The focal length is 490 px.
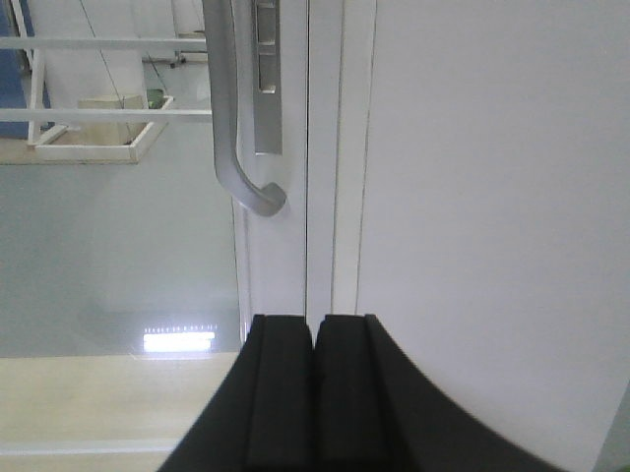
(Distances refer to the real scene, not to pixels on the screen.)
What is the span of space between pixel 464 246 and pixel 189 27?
38.2 centimetres

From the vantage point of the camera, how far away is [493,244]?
0.585 m

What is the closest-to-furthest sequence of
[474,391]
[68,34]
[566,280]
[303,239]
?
[68,34]
[303,239]
[566,280]
[474,391]

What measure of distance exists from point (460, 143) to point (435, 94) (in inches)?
2.41

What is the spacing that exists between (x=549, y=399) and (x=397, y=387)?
0.723m

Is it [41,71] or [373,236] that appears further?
[373,236]

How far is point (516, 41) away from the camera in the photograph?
0.482 meters

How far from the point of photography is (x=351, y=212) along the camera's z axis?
54.6 cm

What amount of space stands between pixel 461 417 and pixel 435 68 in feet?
1.499

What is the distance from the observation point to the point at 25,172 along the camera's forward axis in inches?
19.63

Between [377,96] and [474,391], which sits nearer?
[377,96]

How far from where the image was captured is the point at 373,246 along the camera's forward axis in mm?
572

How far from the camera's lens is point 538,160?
541 mm

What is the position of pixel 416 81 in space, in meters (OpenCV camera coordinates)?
(0.100, -0.137, 0.492)

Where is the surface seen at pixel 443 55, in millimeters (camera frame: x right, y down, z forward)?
(124, -159, 483)

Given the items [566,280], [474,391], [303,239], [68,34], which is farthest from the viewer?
[474,391]

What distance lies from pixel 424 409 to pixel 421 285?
53.8 centimetres

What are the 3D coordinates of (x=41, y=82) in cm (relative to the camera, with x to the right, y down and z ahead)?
(-25.6, -12.7, 45.9)

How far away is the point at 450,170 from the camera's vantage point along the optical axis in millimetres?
539

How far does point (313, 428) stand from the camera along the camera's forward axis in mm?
77

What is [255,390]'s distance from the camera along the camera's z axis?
0.281 ft

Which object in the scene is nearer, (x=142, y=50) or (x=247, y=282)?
(x=142, y=50)
